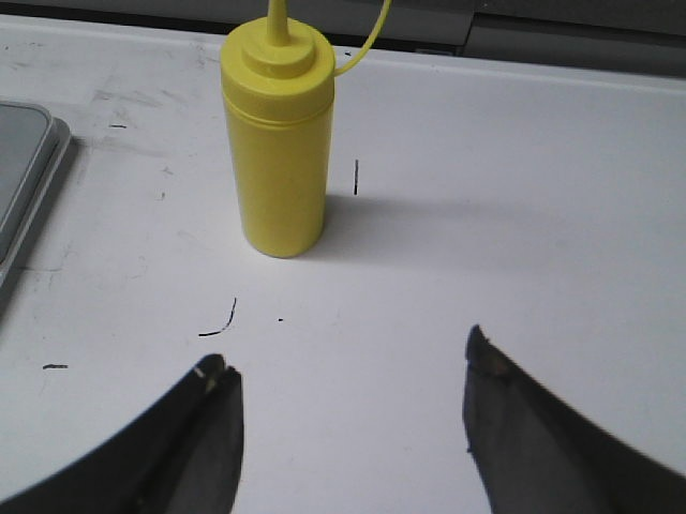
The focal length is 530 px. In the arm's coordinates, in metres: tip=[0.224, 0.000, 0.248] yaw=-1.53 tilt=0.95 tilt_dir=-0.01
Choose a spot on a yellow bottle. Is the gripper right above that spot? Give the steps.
Yellow bottle: pixel (280, 70)
Where the gripper would land: below the image
Error right in the image: about -0.029 m
Error up in the image: about 0.182 m
Image right, in the arm's axes = (cos(yaw), sin(yaw)) = (cos(-1.53), sin(-1.53)) = (0.041, -0.999)
Image up, in the arm's axes = (-sin(yaw), cos(yaw)) = (0.999, 0.041)
Move = error right * image right + error up * image up = -0.029 * (0.041, -0.999) + 0.182 * (0.999, 0.041) = (0.181, 0.036) m
Target = tip + move = (0.224, 0.000) + (0.181, 0.036) = (0.405, 0.036) m
Distance to move = sqrt(0.181^2 + 0.036^2) = 0.185 m
Lined up (within 0.02 m)? 0.185 >= 0.02, so no
